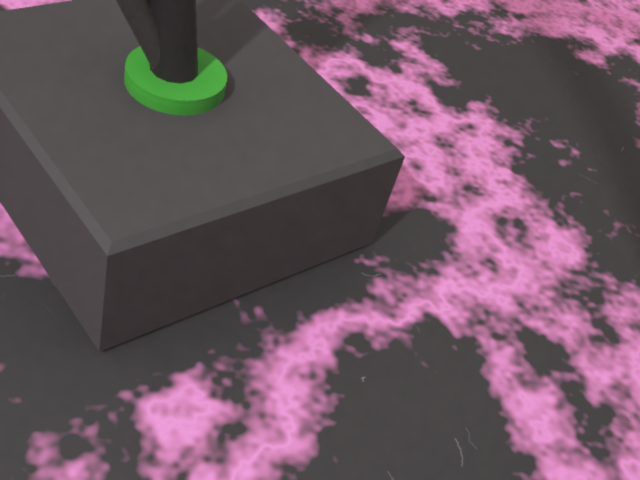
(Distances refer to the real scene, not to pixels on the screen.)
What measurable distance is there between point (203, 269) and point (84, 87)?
0.061 metres

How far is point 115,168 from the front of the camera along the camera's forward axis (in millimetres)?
220

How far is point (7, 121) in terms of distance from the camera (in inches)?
8.99

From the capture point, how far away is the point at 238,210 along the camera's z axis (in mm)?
222

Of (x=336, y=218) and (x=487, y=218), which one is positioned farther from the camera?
(x=487, y=218)

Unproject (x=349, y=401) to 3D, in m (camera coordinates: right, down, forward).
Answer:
(0.008, 0.043, 0.235)

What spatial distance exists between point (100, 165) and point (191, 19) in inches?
1.86

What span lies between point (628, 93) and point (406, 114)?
11.8cm

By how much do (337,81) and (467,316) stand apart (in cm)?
12.1

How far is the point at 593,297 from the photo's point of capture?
28.8 centimetres

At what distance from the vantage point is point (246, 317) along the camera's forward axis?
0.248 m

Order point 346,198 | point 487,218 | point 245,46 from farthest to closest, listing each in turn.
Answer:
point 487,218 → point 245,46 → point 346,198

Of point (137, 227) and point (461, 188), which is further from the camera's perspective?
point (461, 188)

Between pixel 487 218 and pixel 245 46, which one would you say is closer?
pixel 245 46

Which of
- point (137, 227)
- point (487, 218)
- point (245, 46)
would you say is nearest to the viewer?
point (137, 227)

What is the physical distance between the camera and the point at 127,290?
21.5 cm

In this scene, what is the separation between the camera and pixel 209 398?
8.89 inches

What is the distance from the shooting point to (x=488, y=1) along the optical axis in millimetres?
424

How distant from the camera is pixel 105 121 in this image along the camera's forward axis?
232mm

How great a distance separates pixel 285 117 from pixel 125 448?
4.01 inches

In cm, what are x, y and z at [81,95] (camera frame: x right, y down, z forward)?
(-6.5, -3.9, 23.8)

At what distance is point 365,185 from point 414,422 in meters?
0.068

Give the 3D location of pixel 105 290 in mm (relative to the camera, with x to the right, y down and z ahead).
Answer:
(-52, 12, 210)
